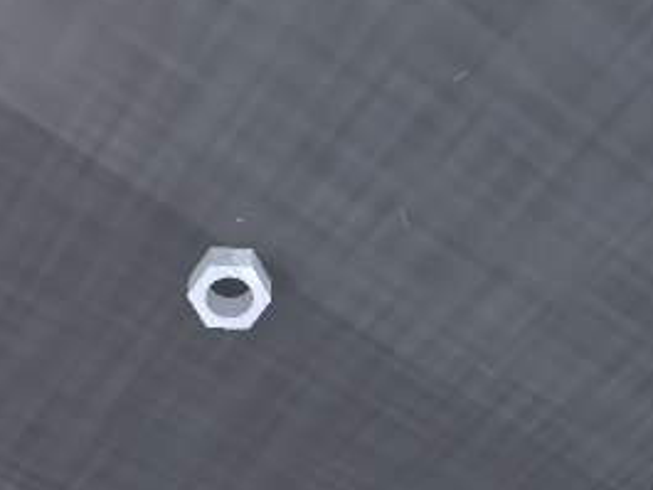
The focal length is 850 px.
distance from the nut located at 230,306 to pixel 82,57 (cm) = 7.7
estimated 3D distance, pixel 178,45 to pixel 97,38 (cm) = 1.9
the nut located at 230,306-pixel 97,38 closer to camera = pixel 97,38
